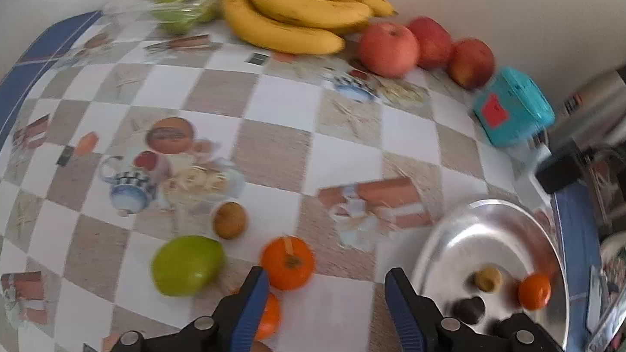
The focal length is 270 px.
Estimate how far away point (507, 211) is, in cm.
22.1
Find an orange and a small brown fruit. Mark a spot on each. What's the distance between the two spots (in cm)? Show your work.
Orange: pixel (288, 263), depth ≈ 16.1 cm
Small brown fruit: pixel (229, 220), depth ≈ 17.2 cm
Offset in the image plane ≈ 4.9 cm
Depth offset = 17.2 - 16.1 = 1.1 cm
Straight-line distance = sqrt(offset in the image plane^2 + depth offset^2) = sqrt(4.9^2 + 1.1^2) = 5.0 cm
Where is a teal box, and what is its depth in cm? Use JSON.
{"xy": [511, 108], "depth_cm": 24.5}
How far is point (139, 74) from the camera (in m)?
0.225
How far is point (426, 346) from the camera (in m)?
0.068
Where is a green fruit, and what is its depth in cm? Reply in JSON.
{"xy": [187, 265], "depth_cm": 14.5}
